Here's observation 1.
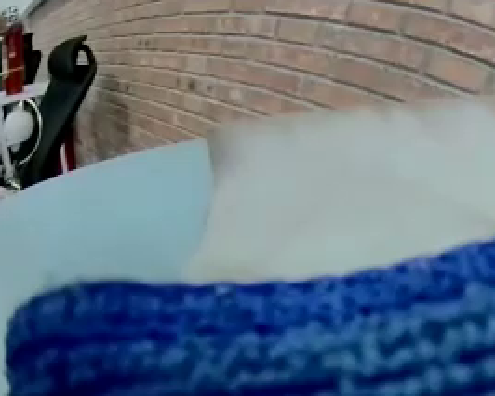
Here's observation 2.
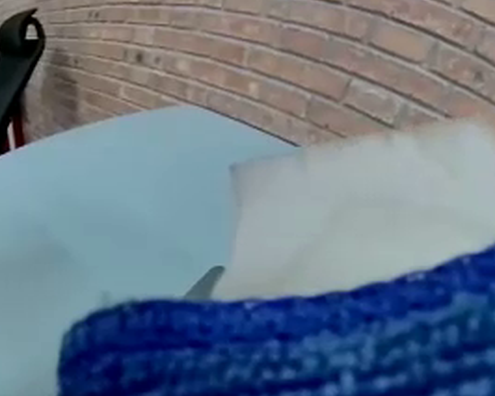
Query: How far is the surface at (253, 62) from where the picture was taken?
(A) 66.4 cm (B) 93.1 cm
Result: A
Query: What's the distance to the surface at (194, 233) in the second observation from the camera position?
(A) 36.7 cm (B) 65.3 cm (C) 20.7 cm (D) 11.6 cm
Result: A
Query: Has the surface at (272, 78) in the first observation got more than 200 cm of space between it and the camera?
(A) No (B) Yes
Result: A
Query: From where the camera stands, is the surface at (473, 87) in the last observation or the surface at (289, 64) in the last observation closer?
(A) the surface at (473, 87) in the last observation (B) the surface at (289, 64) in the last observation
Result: A
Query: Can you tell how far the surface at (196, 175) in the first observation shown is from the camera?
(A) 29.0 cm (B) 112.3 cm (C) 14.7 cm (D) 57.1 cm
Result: D
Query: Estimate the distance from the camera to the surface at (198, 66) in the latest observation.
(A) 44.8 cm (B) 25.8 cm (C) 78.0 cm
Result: C
